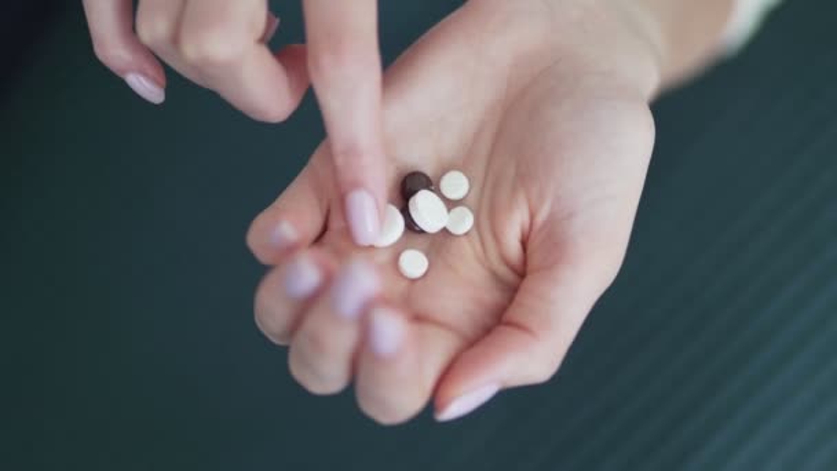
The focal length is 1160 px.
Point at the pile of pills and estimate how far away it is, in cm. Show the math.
Pixel: (426, 216)
Edges: (398, 269), (459, 171)
Apparent size = √((459 - 398)² + (269 - 171)²) = 115 px
Physical size ≈ 2.8 cm
Distance = focal length × physical size / apparent size = 1160 × 2.8 / 115 = 28.2 cm
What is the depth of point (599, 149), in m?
0.284
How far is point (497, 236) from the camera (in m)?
0.282
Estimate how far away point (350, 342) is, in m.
0.236
